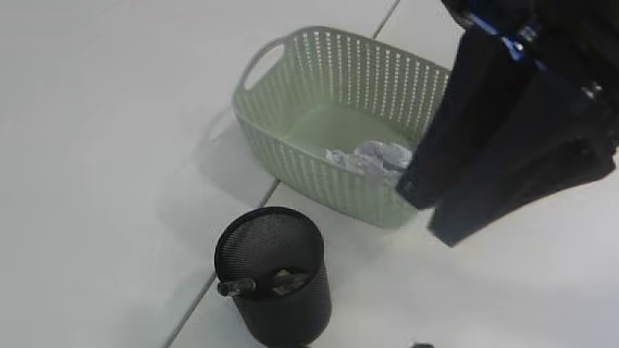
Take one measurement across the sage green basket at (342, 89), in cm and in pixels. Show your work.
True size ≈ 17.1 cm
Opposite edges: (308, 196), (366, 38)
Size in pixels = sqrt((366 - 308)^2 + (196 - 38)^2) = 168 px
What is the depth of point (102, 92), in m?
0.648
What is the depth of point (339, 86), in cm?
59.8
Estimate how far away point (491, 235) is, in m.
0.523
